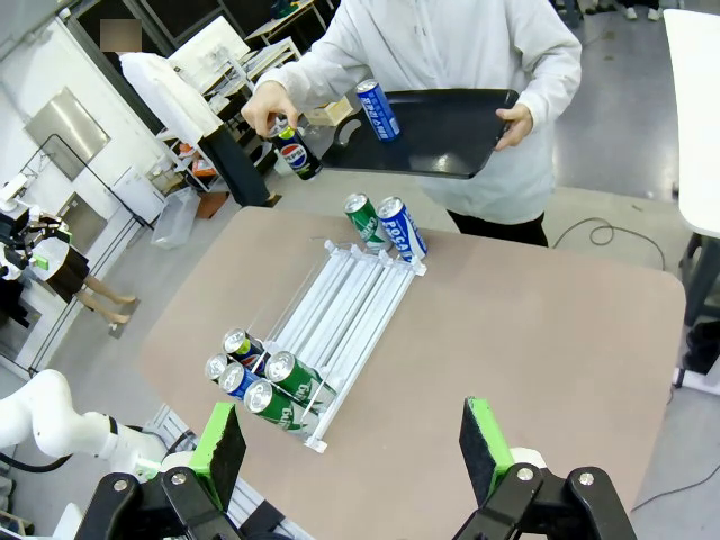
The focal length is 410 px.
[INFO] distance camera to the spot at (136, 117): 3705 millimeters
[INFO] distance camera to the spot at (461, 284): 694 millimeters
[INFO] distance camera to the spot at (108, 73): 3314 millimeters
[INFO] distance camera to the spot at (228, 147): 2472 millimeters
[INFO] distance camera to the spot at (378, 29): 648 millimeters
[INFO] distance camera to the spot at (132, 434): 887 millimeters
